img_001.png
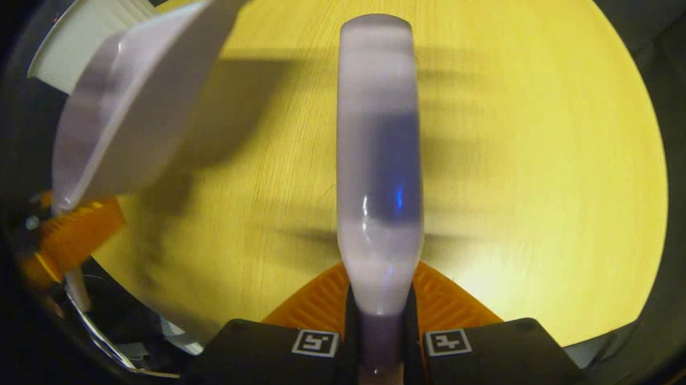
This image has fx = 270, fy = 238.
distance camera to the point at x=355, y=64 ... 10.0 centimeters
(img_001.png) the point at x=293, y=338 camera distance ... 7.5 centimeters
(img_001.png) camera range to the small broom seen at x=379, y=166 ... 9.9 centimeters
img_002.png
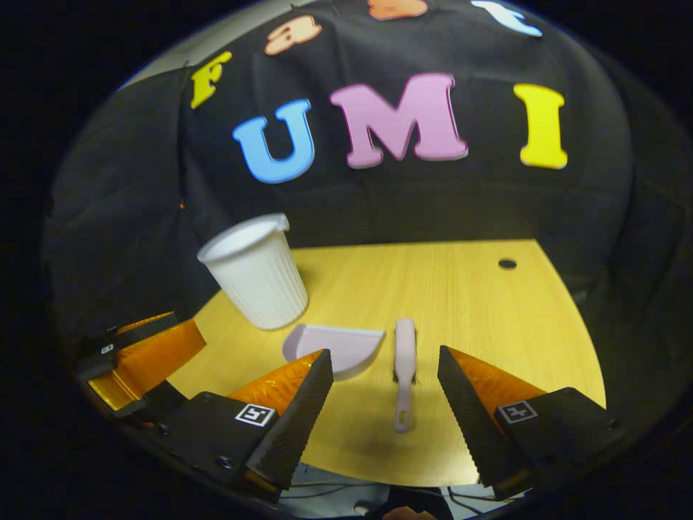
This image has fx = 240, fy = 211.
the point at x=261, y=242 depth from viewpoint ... 33.2 centimeters
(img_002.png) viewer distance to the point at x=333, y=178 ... 42.8 centimeters
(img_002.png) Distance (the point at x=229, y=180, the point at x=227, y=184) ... 1.6 centimeters
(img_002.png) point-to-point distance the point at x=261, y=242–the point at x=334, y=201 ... 20.0 centimeters
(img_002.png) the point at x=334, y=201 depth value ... 46.6 centimeters
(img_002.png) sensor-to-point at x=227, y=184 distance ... 50.0 centimeters
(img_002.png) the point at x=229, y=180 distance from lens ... 48.9 centimeters
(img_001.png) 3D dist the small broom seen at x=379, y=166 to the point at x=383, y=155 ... 0.5 centimeters
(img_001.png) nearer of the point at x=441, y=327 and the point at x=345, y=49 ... the point at x=441, y=327
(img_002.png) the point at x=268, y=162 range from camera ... 43.5 centimeters
